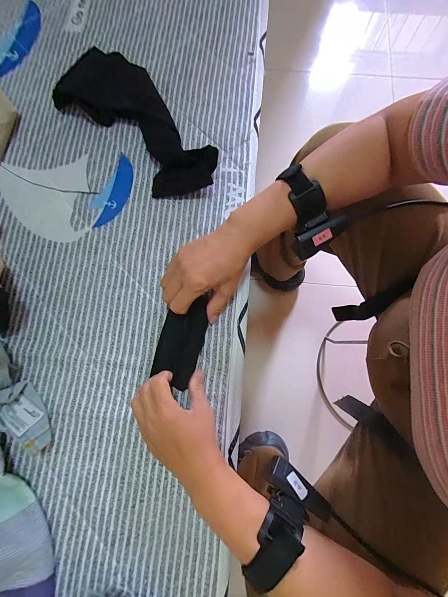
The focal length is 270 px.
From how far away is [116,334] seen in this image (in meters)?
0.353

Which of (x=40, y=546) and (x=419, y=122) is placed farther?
(x=40, y=546)

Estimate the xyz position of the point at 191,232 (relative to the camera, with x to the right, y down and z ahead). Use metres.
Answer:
(-0.044, -0.092, 0.379)

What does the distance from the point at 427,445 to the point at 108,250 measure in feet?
1.346

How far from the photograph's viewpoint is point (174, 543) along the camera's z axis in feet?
0.990

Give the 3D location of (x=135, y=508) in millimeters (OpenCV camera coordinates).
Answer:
(-100, 237, 311)

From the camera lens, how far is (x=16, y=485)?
0.305m

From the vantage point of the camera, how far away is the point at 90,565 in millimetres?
296

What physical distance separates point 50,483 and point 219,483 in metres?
0.203

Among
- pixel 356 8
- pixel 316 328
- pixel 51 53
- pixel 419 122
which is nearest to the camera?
pixel 419 122

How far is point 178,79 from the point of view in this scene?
0.430 m

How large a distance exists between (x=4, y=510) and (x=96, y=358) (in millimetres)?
179

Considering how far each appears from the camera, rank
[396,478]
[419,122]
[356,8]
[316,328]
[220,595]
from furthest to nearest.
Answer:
[356,8] > [316,328] > [396,478] > [220,595] > [419,122]

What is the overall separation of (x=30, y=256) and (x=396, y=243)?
50.2 cm

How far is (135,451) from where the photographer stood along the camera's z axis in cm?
32.5

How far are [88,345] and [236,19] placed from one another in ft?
1.851

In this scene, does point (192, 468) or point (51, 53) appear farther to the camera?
point (51, 53)

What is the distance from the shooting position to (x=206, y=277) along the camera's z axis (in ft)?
0.997

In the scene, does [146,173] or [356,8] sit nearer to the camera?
[146,173]

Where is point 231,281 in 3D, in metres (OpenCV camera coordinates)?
(0.009, -0.020, 0.321)

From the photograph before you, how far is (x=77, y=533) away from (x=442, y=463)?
1.220ft

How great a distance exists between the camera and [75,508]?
310 millimetres

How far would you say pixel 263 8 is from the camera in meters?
0.482
